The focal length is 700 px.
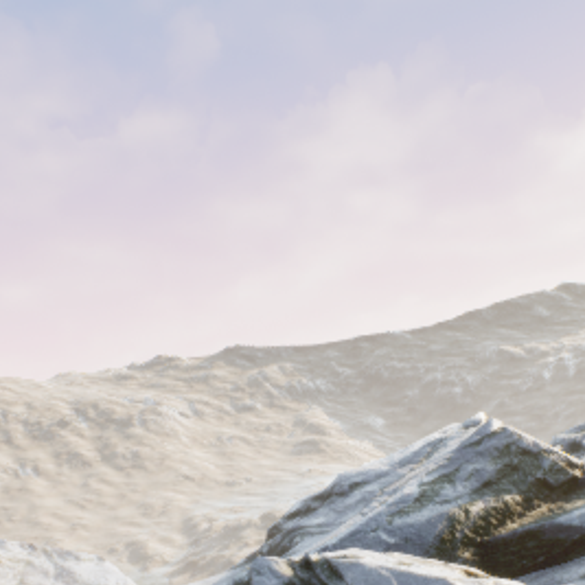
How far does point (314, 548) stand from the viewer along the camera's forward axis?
53.5ft

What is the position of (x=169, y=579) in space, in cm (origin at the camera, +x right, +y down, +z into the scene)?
(-1390, 3282, 7592)

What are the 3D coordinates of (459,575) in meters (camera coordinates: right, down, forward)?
(3.30, 5.62, 12.80)

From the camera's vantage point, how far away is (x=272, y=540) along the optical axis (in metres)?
23.3

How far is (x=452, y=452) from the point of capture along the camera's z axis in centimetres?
1844

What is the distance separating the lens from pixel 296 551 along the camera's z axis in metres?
18.9

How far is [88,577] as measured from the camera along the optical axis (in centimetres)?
2091

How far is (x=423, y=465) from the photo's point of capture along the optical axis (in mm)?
19345

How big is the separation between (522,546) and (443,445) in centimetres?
478

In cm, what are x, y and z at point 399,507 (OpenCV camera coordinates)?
(268, 541, 1657)

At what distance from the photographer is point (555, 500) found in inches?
712

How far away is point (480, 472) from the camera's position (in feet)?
58.0

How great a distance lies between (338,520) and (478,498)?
14.0 ft

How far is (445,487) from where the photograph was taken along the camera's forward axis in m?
17.1
